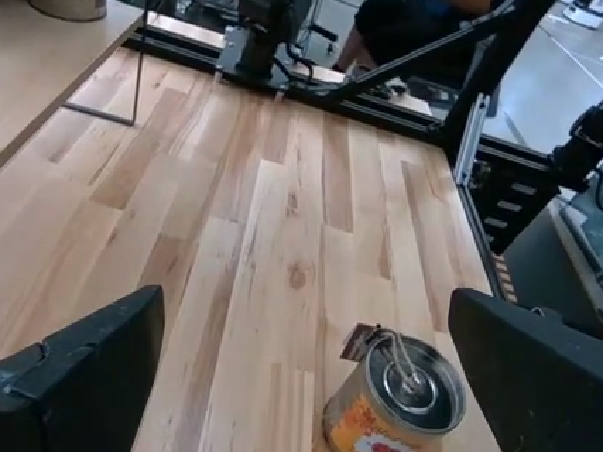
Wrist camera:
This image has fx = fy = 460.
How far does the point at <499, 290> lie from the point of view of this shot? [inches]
about 23.4 in
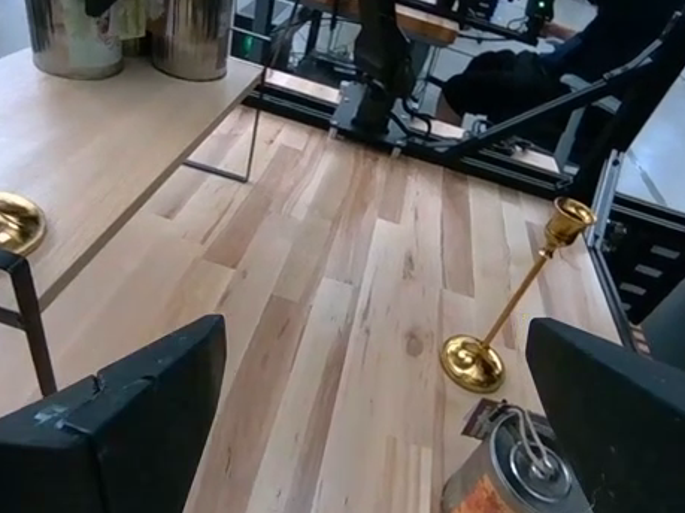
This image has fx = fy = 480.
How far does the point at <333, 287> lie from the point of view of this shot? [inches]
about 20.8 in
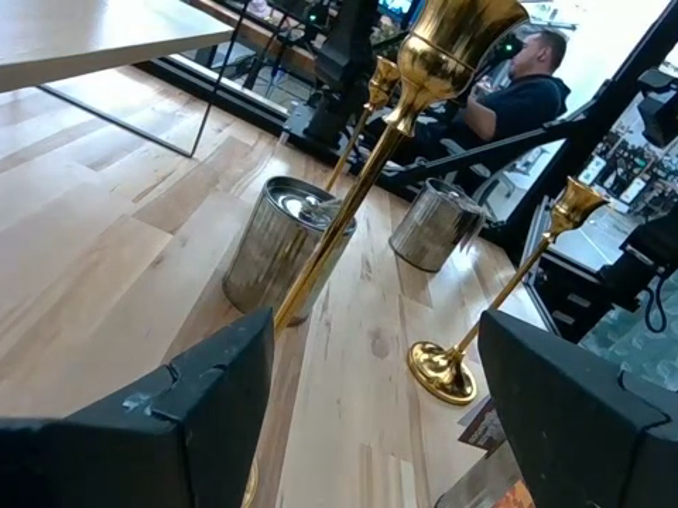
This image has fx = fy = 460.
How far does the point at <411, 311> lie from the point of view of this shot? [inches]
about 18.8 in
